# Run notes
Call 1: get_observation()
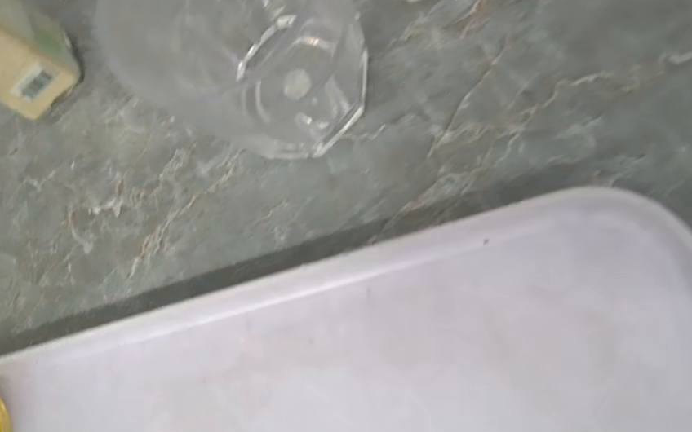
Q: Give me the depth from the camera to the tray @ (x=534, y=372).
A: The camera is 20.4 cm from the tray @ (x=534, y=372).
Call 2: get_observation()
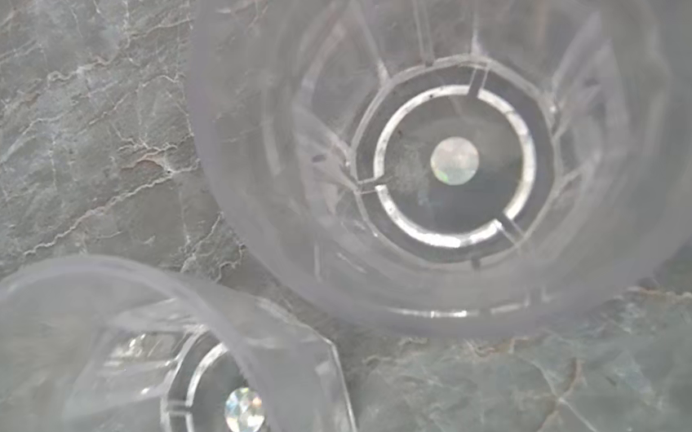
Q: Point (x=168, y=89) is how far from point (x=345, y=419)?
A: Straight line: 12.4 cm.
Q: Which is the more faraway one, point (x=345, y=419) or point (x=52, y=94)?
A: Point (x=52, y=94) lies farther out.
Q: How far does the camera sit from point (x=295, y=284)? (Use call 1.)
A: Somewhere near 23.2 cm.
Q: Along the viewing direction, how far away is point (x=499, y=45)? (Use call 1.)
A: Its depth is about 23.2 cm.
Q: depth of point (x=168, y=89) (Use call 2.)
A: Roughly 19.5 cm.
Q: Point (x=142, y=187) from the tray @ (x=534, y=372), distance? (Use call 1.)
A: About 19.5 cm.
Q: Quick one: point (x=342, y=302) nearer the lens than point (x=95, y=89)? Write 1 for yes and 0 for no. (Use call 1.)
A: 1
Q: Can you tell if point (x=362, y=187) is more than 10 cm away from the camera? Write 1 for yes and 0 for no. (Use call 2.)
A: 1
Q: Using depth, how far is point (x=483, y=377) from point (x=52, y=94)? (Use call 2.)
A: Just about 18.4 cm.
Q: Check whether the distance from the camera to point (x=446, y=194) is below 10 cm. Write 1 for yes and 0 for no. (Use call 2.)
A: 0
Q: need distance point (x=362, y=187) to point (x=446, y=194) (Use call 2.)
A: roughly 2.6 cm
